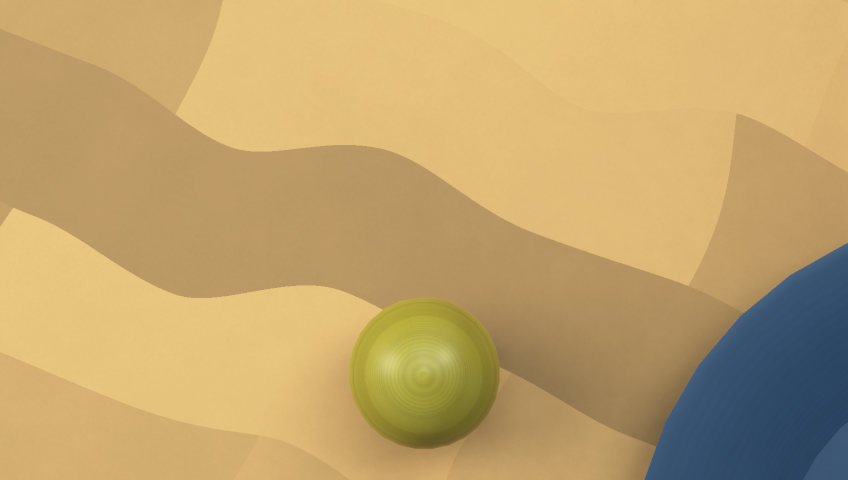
camera to point (433,309) distance pls
I need it in inches.
=> 12.5 inches
camera to point (370,72) distance pls
I need it in inches.
=> 13.8 inches
camera to the ball at pixel (424,373) distance pls
I need it in inches.
=> 12.2 inches
camera to point (727,467) distance pls
I need it in inches.
=> 13.0 inches
camera to point (194,164) distance pls
I need it in inches.
=> 13.7 inches
